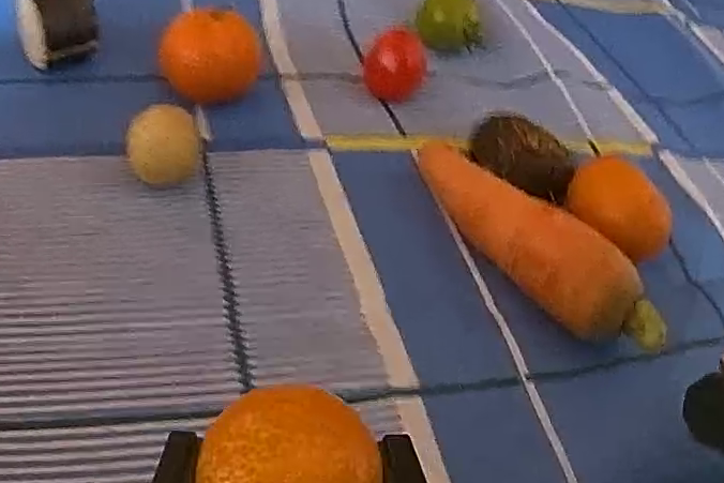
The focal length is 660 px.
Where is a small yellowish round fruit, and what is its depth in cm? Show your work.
Position in the image: (161, 146)
Edges: (164, 104), (164, 187)
Size in pixels = 187 - 104 = 83 px
Real size ≈ 2.7 cm
Depth = focal length * real size / size in pixels = 660 * 2.7 / 83 = 21.5 cm
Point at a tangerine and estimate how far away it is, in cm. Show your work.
Position in the image: (209, 54)
Edges: (158, 60), (263, 52)
Size in pixels = sqrt((263 - 158)^2 + (60 - 52)^2) = 105 px
Real size ≈ 3.9 cm
Depth = focal length * real size / size in pixels = 660 * 3.9 / 105 = 24.5 cm
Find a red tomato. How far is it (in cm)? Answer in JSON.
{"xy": [393, 63], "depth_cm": 24.8}
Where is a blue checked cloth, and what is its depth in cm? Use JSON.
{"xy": [78, 282], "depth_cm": 17.8}
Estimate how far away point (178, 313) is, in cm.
17.6
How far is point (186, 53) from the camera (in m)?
0.226
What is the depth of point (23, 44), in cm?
24.8
